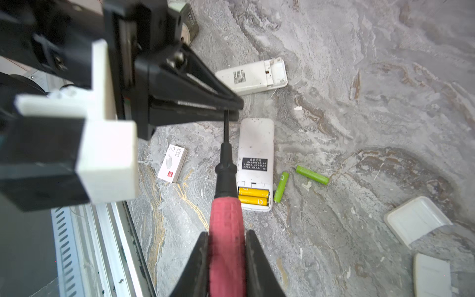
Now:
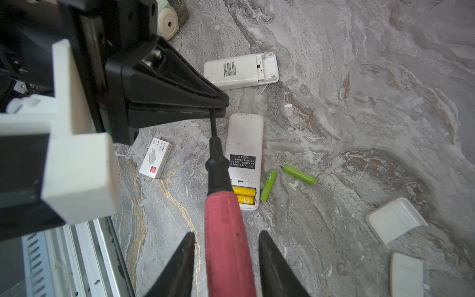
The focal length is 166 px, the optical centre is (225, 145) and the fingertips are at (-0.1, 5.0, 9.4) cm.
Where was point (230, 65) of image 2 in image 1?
[240, 73]
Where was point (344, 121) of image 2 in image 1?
[356, 121]
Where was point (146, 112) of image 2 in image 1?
[165, 111]
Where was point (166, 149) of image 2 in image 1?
[182, 155]
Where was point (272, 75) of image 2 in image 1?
[280, 80]
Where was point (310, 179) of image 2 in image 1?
[323, 179]
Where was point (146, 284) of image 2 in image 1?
[166, 283]
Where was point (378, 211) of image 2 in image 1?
[396, 210]
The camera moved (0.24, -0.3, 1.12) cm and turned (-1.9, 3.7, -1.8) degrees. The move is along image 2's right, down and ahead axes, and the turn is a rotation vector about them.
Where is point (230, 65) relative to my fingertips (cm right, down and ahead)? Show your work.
Same point in image 1: (240, 73)
Lens distortion: small
Without the rotation = (240, 73) rotated by (1.9, -3.7, 1.8) degrees = (232, 67)
Disparity in x = 232 - 230 = 2 px, too small to triangulate
Depth by eye: about 29.0 cm
Right of the camera: about 0.8 cm
Down from the camera: about -13.0 cm
Offset = (right, down, depth) - fingertips = (0.8, -13.0, 29.0) - (-0.1, 5.0, 9.4) = (0.9, -18.0, 19.6) cm
Between the fingers? no
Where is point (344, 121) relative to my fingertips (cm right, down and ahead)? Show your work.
Same point in image 1: (356, 121)
Lens distortion: small
Without the rotation = (356, 121) rotated by (1.9, -3.7, 1.8) degrees = (341, 120)
Disparity in x = 341 - 344 = -3 px, too small to triangulate
Depth by eye: about 25.2 cm
Right of the camera: about 18.2 cm
Down from the camera: about -3.4 cm
Offset = (right, down, depth) - fingertips = (18.2, -3.4, 25.2) - (-0.1, 5.0, 9.4) = (18.3, -8.4, 15.8) cm
Between the fingers? no
